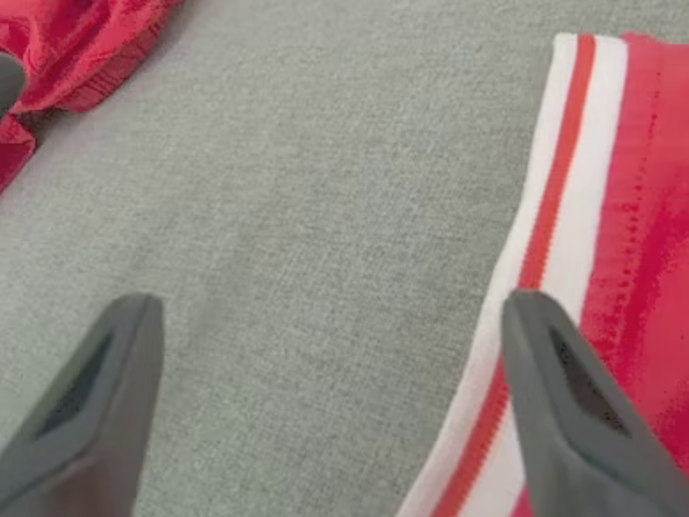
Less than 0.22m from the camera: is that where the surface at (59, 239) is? No.
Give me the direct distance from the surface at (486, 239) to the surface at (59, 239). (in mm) 195mm.
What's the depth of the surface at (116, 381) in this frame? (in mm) 91mm.
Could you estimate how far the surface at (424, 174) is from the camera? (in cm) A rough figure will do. 22cm.
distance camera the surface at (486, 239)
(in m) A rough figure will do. 0.20m.
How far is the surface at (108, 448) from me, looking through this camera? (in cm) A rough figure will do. 9cm.
